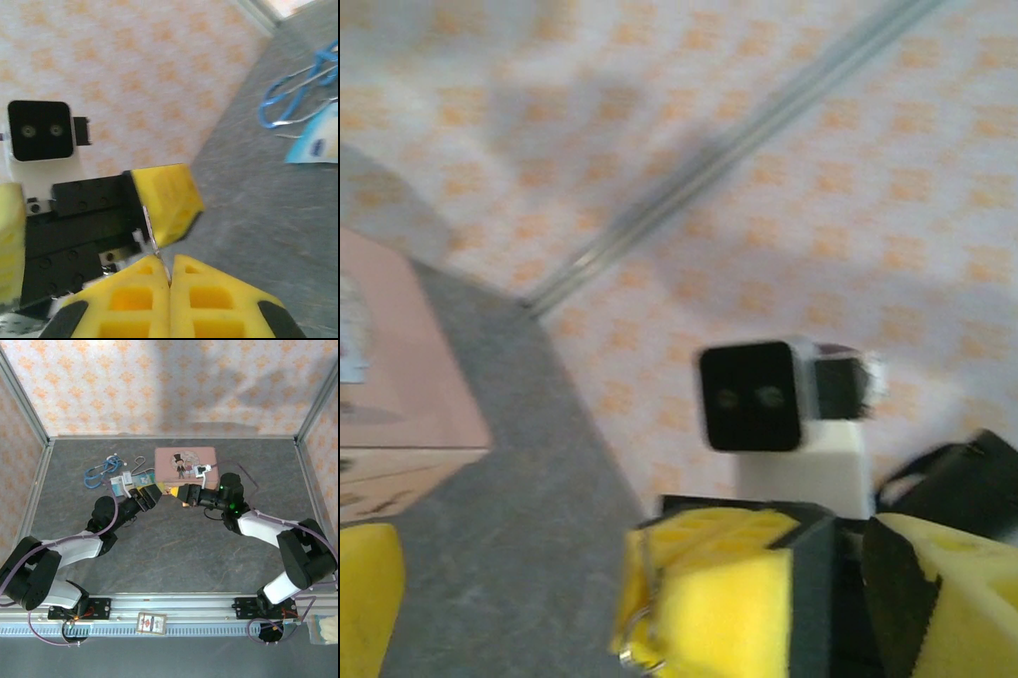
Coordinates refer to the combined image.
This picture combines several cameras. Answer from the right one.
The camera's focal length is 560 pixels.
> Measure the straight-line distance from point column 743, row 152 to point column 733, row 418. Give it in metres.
approximately 0.684 metres
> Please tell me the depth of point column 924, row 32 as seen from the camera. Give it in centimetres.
approximately 78.9 centimetres
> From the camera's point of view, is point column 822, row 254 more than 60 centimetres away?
yes
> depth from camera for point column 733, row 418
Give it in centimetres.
approximately 21.6 centimetres
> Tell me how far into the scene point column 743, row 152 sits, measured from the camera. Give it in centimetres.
approximately 82.4 centimetres
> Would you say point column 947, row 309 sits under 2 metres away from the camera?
yes
